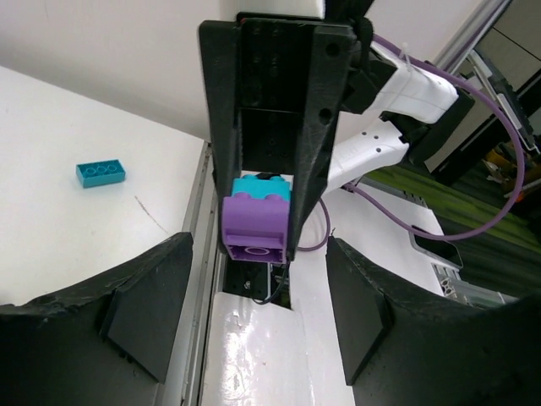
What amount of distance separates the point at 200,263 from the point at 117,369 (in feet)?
1.458

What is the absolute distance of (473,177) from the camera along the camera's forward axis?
12.422 ft

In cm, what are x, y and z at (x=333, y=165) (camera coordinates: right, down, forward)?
(8.9, -5.8, 47.2)

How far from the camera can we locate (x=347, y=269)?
107 millimetres

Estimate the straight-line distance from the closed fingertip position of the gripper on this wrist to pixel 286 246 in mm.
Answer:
25

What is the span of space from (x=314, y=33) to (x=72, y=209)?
1.458 ft

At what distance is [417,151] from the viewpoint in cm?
49.5

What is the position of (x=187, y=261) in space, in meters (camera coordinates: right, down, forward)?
(-0.036, 0.024, 0.145)

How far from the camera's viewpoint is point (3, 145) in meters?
0.493

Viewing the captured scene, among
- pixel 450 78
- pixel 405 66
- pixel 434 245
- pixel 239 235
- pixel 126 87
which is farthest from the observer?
pixel 434 245

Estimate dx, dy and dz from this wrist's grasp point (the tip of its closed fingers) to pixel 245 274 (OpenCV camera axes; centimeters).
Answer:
(-3.3, 9.0, 37.1)

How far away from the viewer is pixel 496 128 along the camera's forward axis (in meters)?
2.807

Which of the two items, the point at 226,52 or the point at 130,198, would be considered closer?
the point at 226,52

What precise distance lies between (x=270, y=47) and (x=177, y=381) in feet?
1.261

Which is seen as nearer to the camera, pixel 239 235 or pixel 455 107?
pixel 239 235

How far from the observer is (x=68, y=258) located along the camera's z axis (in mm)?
426

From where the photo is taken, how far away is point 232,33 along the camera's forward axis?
0.555 ft

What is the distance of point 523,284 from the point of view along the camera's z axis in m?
2.654

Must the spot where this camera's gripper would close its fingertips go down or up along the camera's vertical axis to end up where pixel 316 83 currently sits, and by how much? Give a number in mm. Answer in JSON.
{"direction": "up", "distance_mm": 81}

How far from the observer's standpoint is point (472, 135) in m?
2.902

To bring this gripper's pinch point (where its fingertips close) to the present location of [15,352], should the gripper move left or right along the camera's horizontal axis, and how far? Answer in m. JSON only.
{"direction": "left", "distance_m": 0.034}

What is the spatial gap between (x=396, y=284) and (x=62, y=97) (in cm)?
70.6

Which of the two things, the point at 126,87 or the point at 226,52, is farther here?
the point at 126,87

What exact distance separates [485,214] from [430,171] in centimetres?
69.9

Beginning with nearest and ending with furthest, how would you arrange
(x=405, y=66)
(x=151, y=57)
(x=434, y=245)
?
1. (x=405, y=66)
2. (x=151, y=57)
3. (x=434, y=245)

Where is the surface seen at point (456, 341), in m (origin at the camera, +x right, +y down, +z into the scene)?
(0.027, 0.020, 0.048)

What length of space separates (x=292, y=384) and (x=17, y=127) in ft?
1.883
